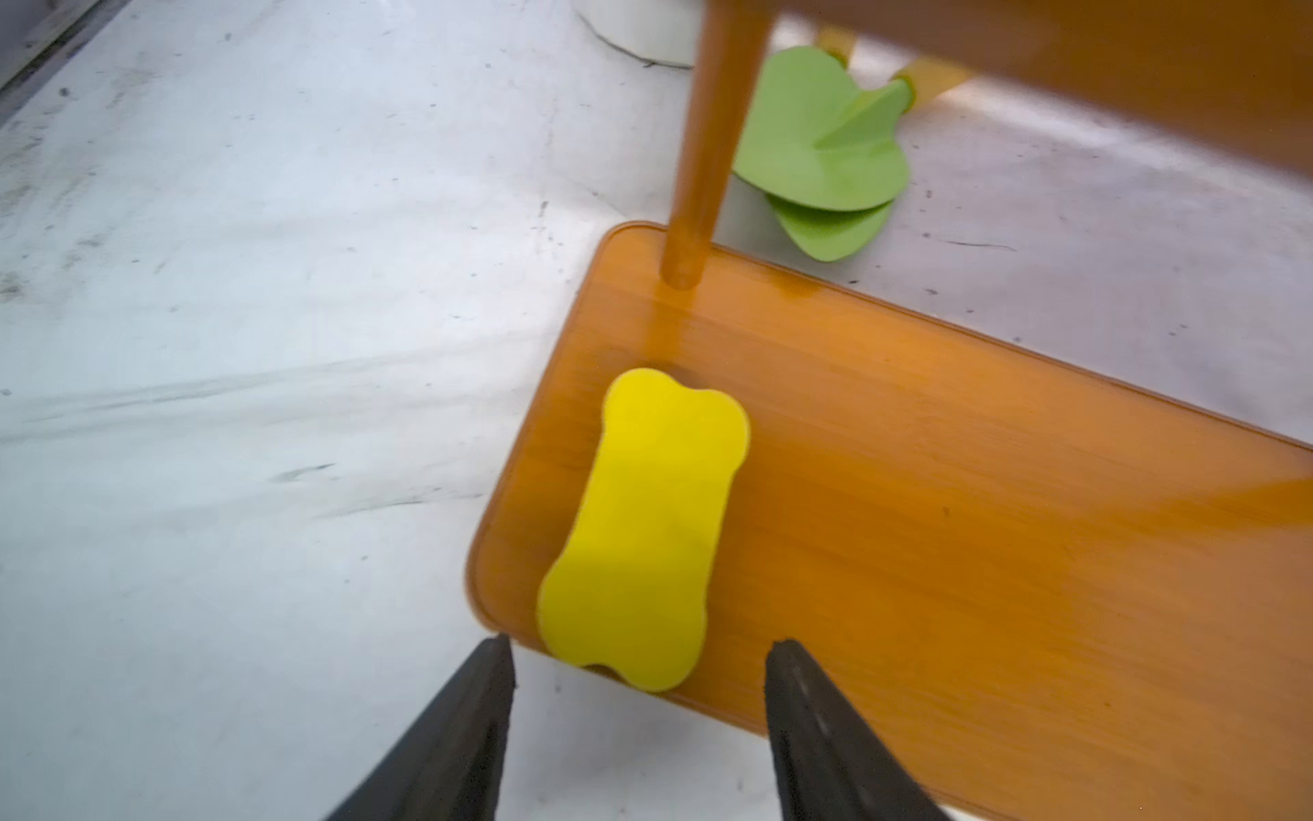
[request] how wide would u say the yellow eraser located at (622, 594) is
A: 3.4 cm
B: 6.8 cm
[reply] A
